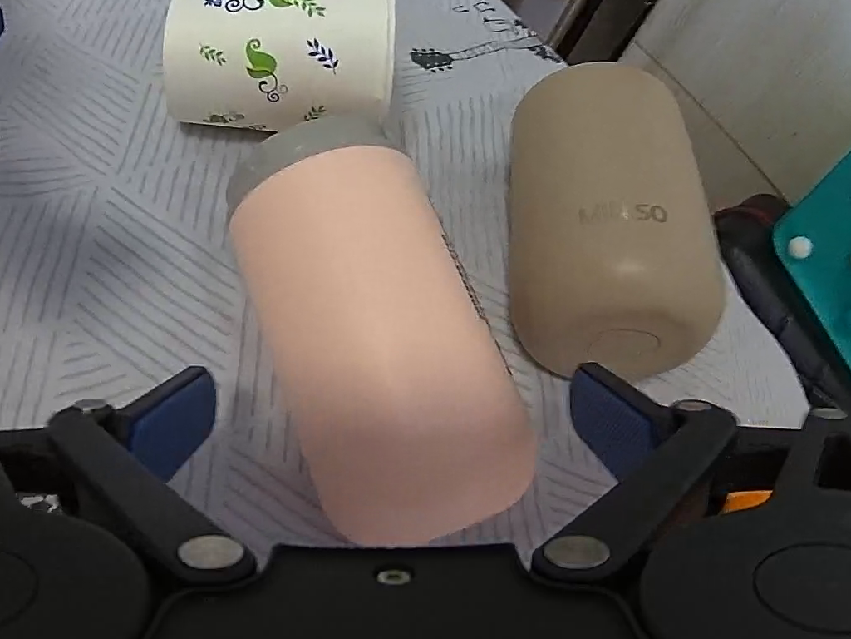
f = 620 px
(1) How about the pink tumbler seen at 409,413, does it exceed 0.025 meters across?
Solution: Yes
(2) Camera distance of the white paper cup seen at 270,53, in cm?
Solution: 20.3 centimeters
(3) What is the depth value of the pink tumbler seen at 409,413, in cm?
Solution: 14.3 centimeters
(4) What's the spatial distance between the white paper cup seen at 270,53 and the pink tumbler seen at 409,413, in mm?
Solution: 129 millimeters
